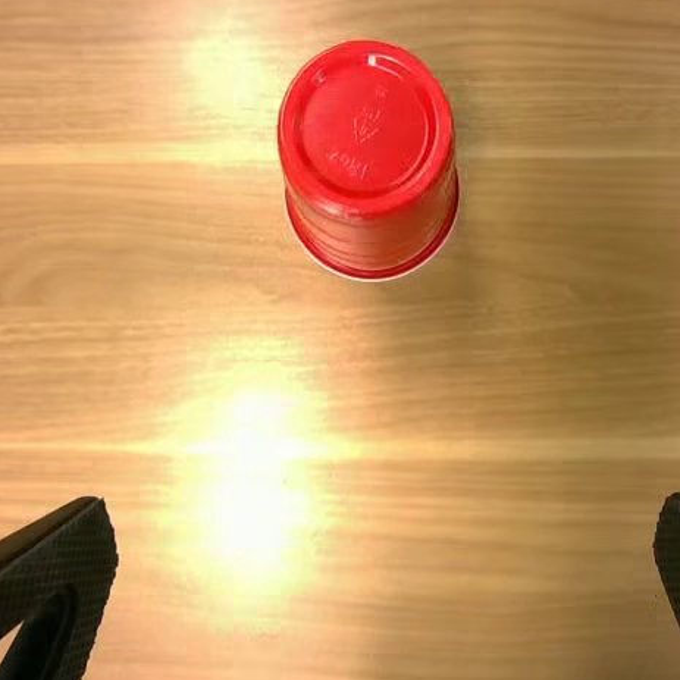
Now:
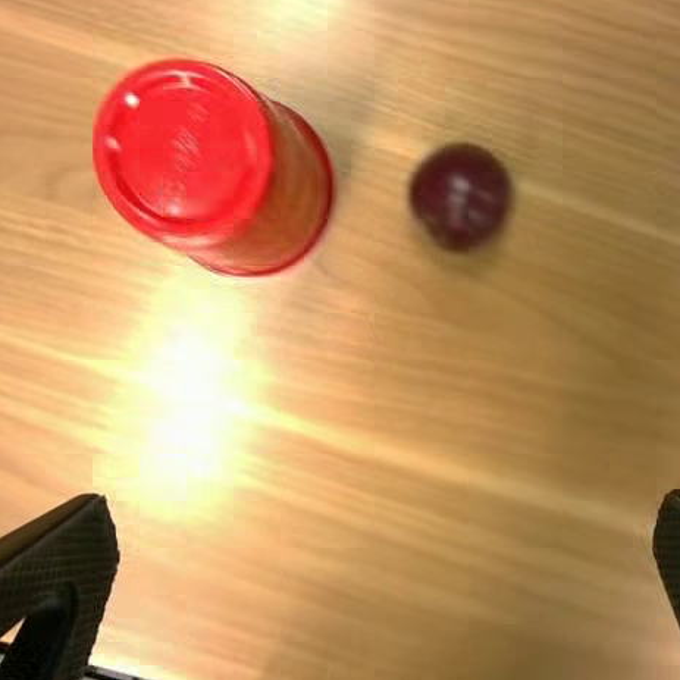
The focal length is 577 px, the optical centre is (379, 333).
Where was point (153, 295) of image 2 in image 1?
[115, 364]
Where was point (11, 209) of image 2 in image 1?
out of view
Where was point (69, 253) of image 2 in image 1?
[28, 348]
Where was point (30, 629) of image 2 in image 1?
on the gripper
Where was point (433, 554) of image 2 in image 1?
[462, 538]
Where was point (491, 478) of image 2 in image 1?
[493, 443]
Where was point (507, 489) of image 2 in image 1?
[513, 450]
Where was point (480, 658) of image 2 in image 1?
[546, 633]
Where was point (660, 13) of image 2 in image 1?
out of view
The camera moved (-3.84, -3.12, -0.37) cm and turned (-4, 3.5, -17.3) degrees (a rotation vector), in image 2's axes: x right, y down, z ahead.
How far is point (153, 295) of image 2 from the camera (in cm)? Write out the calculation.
Same point in image 1: (115, 364)
Lens distortion: small
Corrected for the turn = (115, 364) rotated by (4, -3.5, 17.3) degrees = (80, 237)
Shift in x = 80 - 153 = -73 px
Pixels from centre = 80 - 379 = -299 px
Depth = (focal length * move right - pixels from centre * move ahead) / shift = (577 * (-3.84) - (-299) * (-0.37)) / (-73) = (-2215.68 - 110.63) / (-73) = -2326.31 / (-73) = 31.9 cm
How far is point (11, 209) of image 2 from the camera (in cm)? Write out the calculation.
Same point in image 1: out of view, so can't triangulate
Depth ≈ 30.5 cm
